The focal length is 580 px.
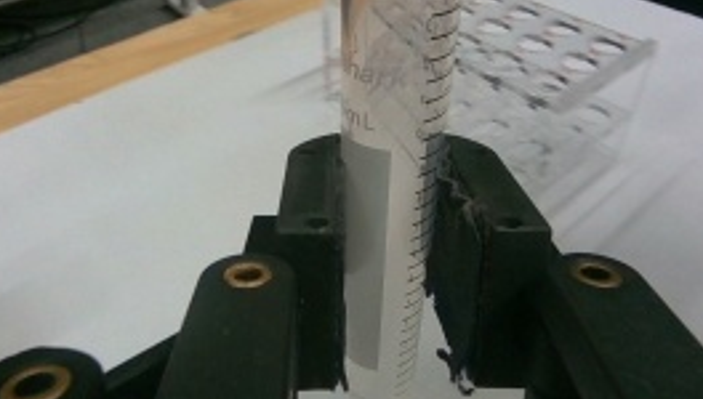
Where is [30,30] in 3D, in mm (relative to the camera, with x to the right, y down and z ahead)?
(-998, -525, 1730)

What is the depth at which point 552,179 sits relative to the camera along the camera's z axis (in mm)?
272

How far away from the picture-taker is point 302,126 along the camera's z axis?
34.3 cm

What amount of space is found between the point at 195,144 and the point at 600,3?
341 millimetres

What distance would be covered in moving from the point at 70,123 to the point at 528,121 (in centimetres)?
26.6

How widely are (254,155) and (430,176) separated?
251 millimetres

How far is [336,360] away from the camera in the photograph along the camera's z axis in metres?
0.081

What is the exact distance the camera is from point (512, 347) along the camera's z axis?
78mm

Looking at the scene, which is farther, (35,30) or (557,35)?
(35,30)

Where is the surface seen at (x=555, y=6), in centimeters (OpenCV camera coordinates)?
(16.2, -15.4, 45.6)

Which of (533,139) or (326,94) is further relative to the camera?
(326,94)

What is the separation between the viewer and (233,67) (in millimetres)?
394

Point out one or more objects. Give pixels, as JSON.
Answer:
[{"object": "clear plastic rack", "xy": [544, 70]}]

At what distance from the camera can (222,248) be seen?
273 millimetres

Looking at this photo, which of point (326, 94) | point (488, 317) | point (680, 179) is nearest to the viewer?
point (488, 317)

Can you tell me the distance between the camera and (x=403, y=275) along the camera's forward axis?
93mm

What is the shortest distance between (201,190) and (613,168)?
221 mm

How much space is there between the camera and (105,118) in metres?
0.350
